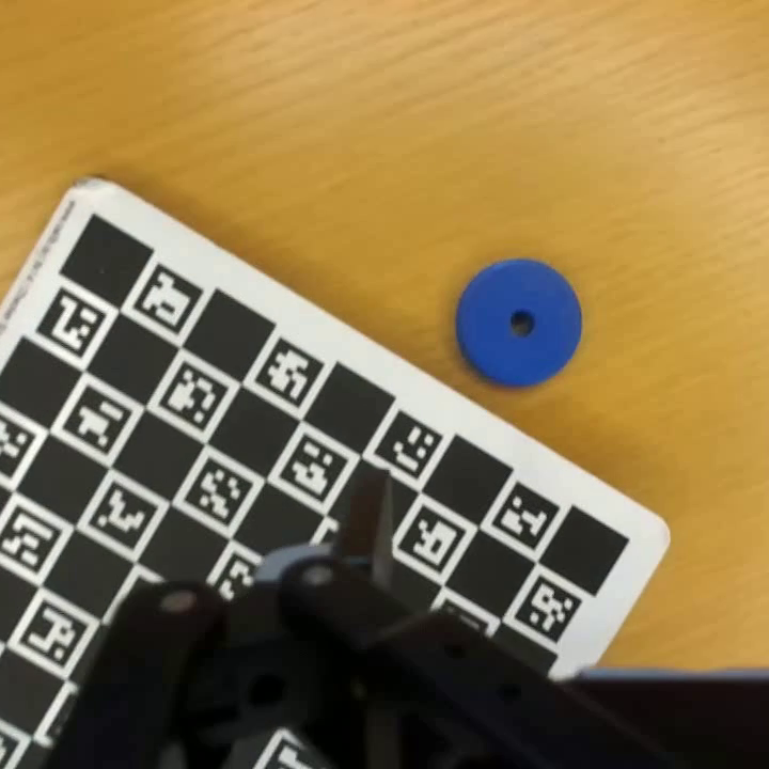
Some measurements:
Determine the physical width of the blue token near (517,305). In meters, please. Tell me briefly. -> Something like 0.037 meters.
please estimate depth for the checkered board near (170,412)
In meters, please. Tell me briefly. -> 0.227 meters, roughly.
